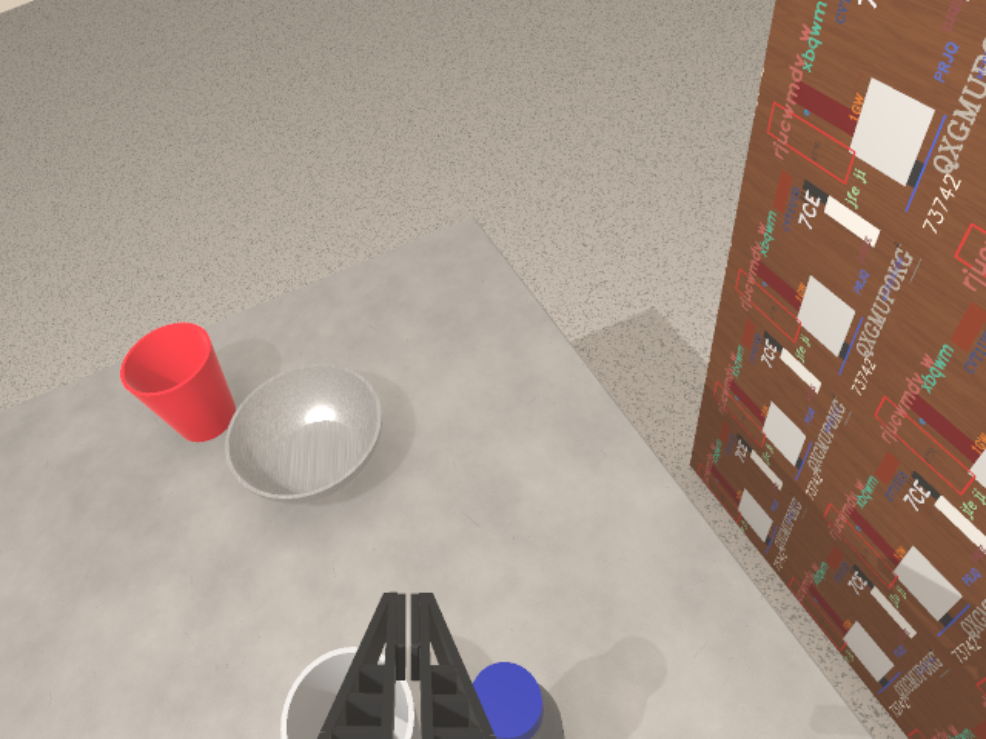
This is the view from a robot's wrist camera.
L/R of the cup at (x=322, y=692) w.r.t. gripper ... left
up/down move to align with the cup at (x=322, y=692) (tool frame) ... down 172 mm
fingertip-to-spot at pixel (x=441, y=570) distance ... 335 mm
fingertip-to-spot at pixel (x=389, y=575) lateral offset ... left 14 mm
the spot at pixel (x=389, y=575) distance from lens ... 494 mm
the spot at pixel (x=586, y=538) horizontal offset from tool tip ... right 120 mm
